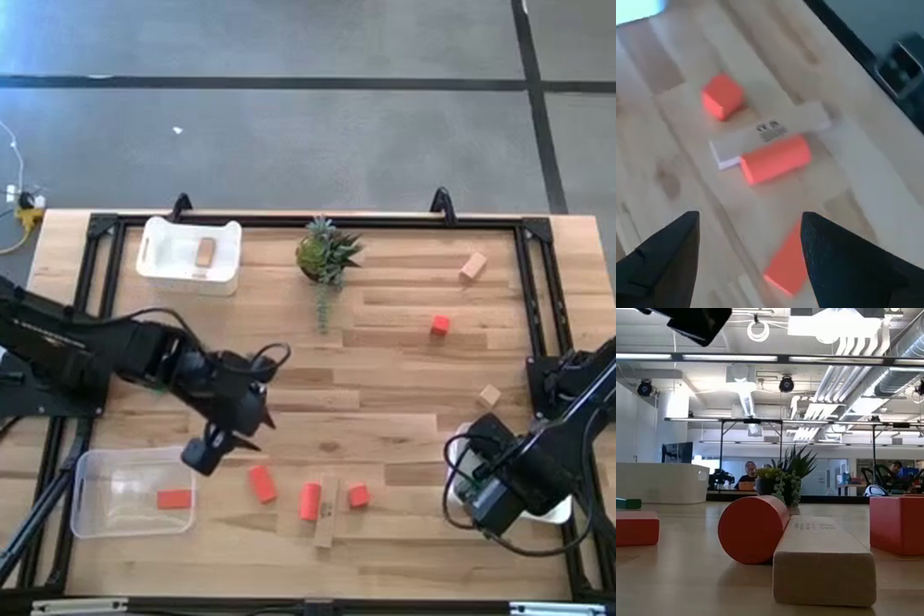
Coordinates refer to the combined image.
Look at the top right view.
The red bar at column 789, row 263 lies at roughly 258 millimetres from the camera.
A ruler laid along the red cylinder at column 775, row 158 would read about 65 millimetres.
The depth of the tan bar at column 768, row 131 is 302 millimetres.
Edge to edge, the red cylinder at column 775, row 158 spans 31 millimetres.
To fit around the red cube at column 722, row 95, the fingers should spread 38 millimetres.
